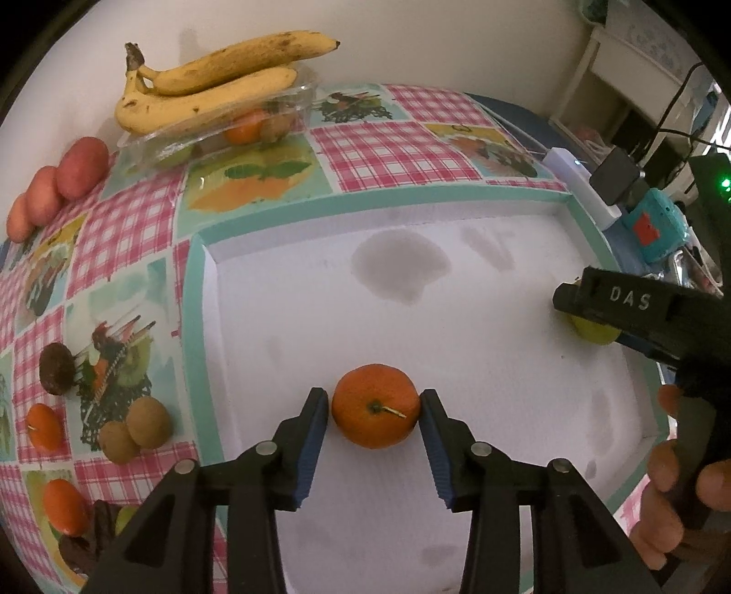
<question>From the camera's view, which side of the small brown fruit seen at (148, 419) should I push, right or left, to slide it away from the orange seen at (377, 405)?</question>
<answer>Right</answer>
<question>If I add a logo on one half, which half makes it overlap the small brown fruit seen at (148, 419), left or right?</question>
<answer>Left</answer>
